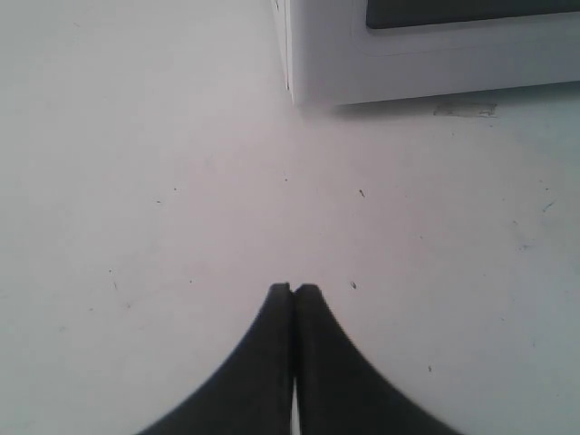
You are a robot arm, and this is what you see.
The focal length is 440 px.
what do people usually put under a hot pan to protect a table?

a trivet or heat mat

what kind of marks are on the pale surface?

small dark scuffs and specks

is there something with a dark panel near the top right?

yes, a pale boxy thing

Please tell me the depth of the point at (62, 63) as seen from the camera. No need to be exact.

Around 44 cm

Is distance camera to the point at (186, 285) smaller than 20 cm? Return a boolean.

False

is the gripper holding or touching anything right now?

no, the gripper doesn't seem to be holding anything.

